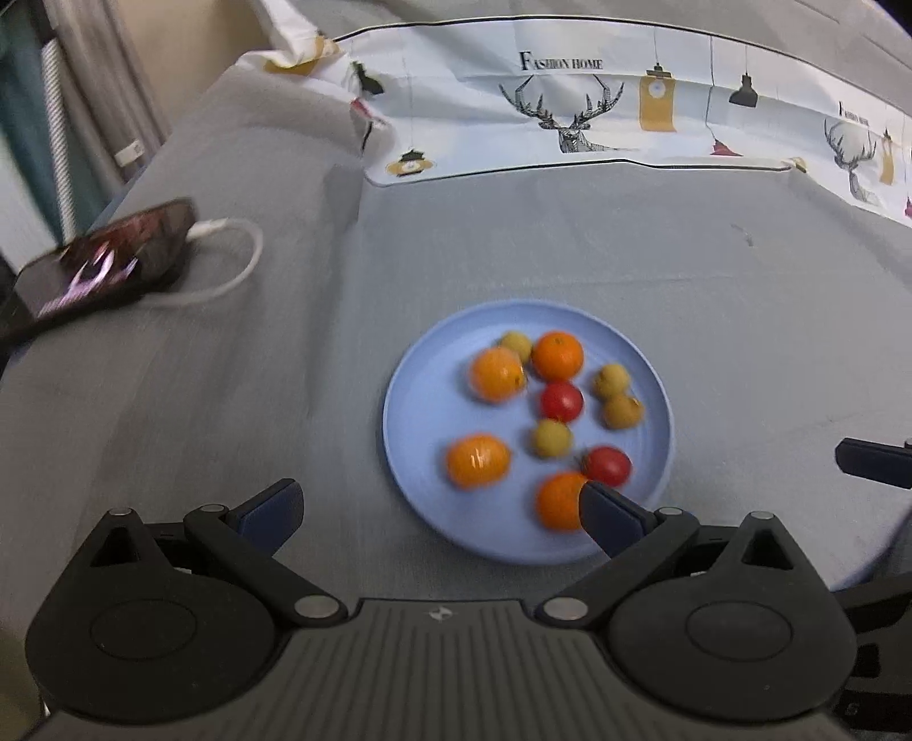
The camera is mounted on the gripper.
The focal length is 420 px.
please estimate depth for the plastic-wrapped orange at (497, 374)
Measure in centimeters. 28.4 cm
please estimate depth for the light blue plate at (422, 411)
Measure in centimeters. 29.5 cm
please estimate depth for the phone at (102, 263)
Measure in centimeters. 18.1 cm
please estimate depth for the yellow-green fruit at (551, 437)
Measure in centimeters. 26.9 cm
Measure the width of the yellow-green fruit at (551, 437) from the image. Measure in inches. 1.1 in
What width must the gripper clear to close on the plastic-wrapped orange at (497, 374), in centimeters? 3.8 cm
